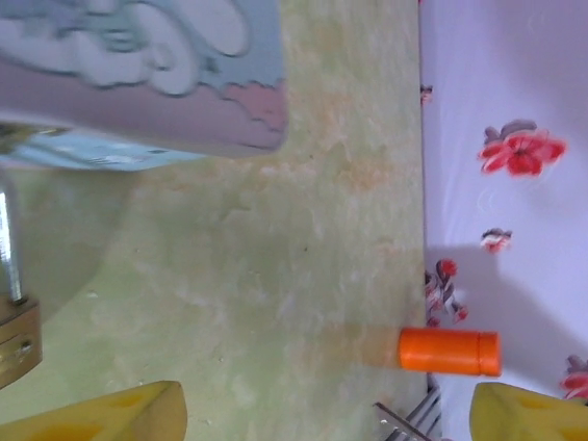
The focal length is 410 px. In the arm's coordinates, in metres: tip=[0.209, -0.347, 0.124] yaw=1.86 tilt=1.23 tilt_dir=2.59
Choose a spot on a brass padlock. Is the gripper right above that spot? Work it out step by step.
Brass padlock: pixel (16, 347)
Going straight down, the gripper lands at: (50, 352)
Gap right in the image ≈ -0.021 m
Gap up in the image ≈ 0.003 m
Image right, in the arm's axes = (cos(yaw), sin(yaw)) = (cos(1.86), sin(1.86)) = (-0.285, 0.958)
Image up, in the arm's axes = (-sin(yaw), cos(yaw)) = (-0.958, -0.285)
Move = gap right × image right + gap up × image up = -0.021 × (-0.285, 0.958) + 0.003 × (-0.958, -0.285) = (0.003, -0.021) m
Target = tip + move = (0.209, -0.347) + (0.003, -0.021) = (0.212, -0.368) m
Length of the move = √(0.003² + (-0.021)²) = 0.021 m
Lined up (within 0.02 m)? 0.021 ≥ 0.02, so no
